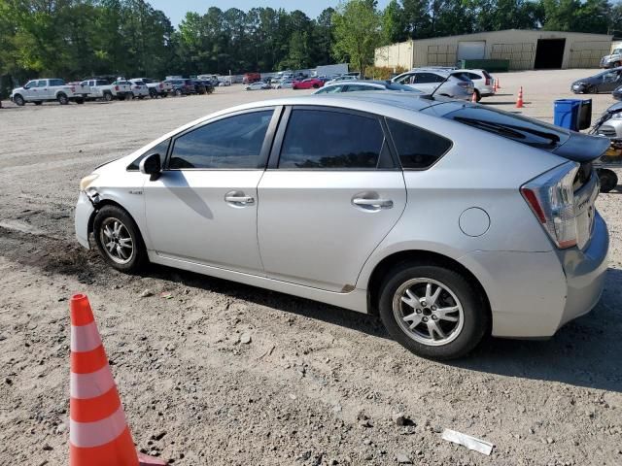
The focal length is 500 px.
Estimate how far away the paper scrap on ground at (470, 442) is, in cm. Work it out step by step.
Opposite edges: (442, 432), (493, 450)
True span ≈ 28.1 cm
Span in pixels = sqrt((493 - 442)^2 + (450 - 432)^2) = 54 px
Distance from the camera = focal length * true span / span in pixels = 500 * 28.1 / 54 = 260.2 cm
